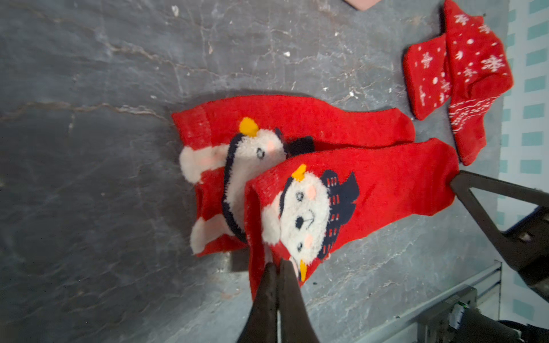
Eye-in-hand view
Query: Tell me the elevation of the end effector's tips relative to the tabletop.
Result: 0.035 metres
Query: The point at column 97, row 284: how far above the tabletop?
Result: 0.000 metres
